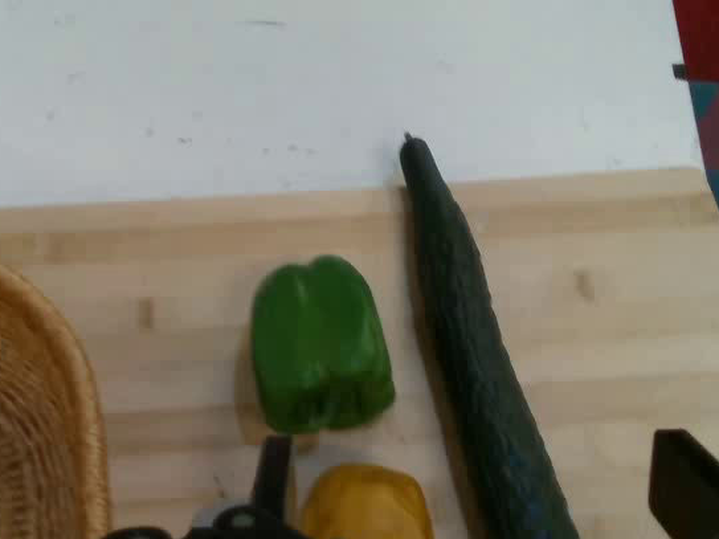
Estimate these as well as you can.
(1) Would the cucumber have to move rightward in the picture to reach its centre?
Solution: No
(2) After a 90-degree clockwise rotation of the image, is the yellow pepper near 364,506 positioned above or below the cucumber?
Solution: Above
(3) Which way should a virtual pan shift the view, right or left, so that the basket near 3,506 drifts toward the centre?
Solution: Left
(4) Sorting the cucumber and the green bell pepper near 323,374 by pixel row counted from the top, largest first, which ends up first in the list: the green bell pepper near 323,374 or the cucumber?
Solution: The cucumber
(5) With y measured downward from the top of the image, whose center has the lower y number, the green bell pepper near 323,374 or the yellow pepper near 364,506?
Solution: The green bell pepper
